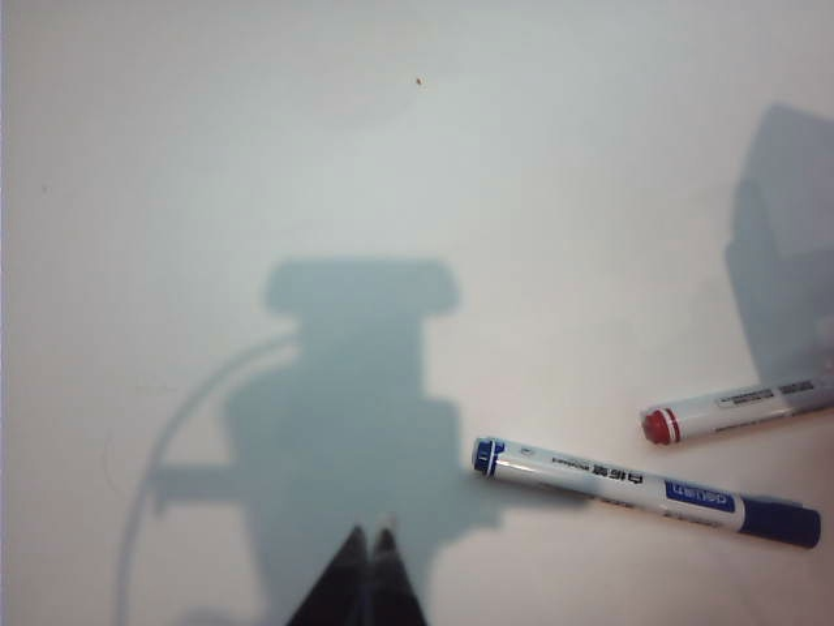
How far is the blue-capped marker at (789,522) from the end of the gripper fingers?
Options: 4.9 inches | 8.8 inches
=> 8.8 inches
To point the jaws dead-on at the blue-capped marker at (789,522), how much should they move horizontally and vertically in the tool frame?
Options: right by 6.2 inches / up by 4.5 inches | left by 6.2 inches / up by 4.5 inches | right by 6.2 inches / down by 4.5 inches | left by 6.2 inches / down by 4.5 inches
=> right by 6.2 inches / down by 4.5 inches
